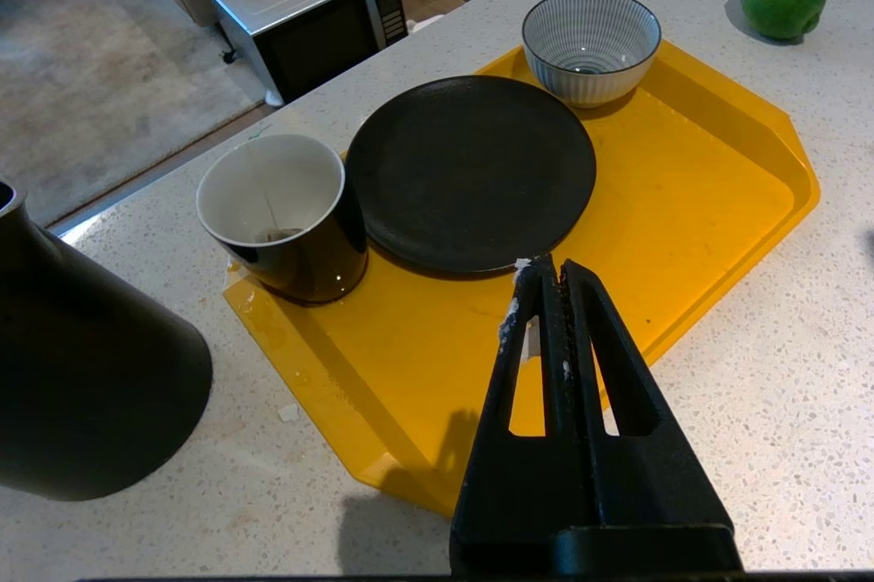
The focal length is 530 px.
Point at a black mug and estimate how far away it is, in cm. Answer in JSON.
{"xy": [276, 199], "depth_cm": 36.9}
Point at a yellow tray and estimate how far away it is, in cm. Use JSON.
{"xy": [380, 356], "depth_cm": 37.0}
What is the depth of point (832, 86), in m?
0.490
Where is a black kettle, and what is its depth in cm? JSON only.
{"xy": [99, 358], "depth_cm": 27.8}
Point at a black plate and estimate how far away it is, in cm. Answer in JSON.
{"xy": [470, 156], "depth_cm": 44.2}
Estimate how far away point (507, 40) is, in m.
0.538
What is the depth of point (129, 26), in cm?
208.6
